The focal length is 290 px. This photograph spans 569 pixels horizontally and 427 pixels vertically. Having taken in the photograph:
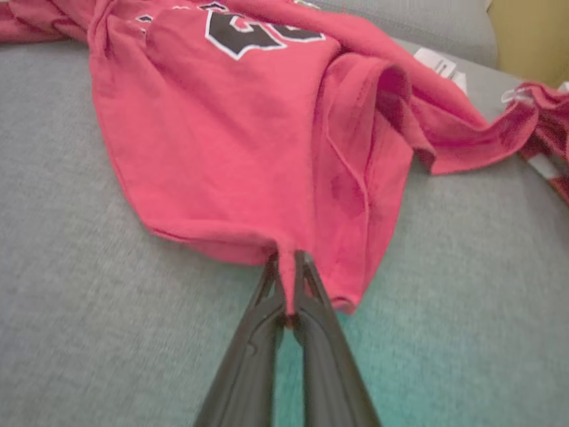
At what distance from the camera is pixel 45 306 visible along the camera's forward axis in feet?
0.364

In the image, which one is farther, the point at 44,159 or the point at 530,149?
the point at 530,149

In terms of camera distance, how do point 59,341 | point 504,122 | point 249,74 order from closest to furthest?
point 59,341
point 249,74
point 504,122

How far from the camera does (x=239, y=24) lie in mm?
188

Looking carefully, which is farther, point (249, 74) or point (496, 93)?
point (496, 93)

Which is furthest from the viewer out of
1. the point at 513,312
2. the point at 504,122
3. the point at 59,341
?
the point at 504,122

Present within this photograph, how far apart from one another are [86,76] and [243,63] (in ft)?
0.338

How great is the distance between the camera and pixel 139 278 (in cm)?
12.0

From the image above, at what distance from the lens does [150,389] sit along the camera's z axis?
10.1cm

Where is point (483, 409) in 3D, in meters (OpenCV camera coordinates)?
(0.080, 0.078, 0.108)

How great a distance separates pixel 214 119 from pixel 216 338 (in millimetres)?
113

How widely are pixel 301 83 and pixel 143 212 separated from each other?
0.340 ft

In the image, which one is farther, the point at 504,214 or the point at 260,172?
the point at 504,214

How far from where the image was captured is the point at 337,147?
14.5 centimetres

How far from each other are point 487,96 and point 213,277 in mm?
281

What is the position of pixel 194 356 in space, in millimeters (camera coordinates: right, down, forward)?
(-35, 55, 107)

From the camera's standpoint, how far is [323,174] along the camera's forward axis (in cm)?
14.3

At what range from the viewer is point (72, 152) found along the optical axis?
0.150 m

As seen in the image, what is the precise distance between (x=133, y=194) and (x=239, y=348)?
102 mm

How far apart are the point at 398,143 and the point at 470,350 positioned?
10.2cm

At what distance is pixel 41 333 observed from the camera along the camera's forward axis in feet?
0.349

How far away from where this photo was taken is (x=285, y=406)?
101mm

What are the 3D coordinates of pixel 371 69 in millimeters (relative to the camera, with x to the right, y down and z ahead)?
(43, -70, 148)
